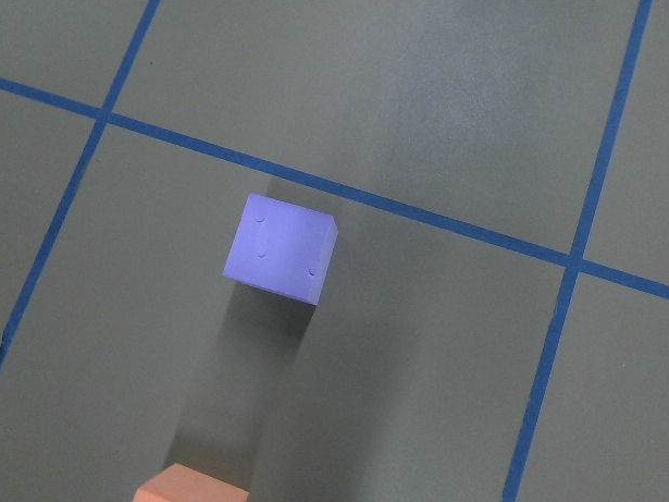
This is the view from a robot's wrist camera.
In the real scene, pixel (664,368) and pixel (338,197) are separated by twenty-eight centimetres, point to point.
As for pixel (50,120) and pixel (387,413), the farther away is pixel (50,120).
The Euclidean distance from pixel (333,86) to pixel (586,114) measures twenty-one centimetres.
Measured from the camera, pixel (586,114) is forty centimetres away.
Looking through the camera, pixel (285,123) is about forty-two centimetres away.
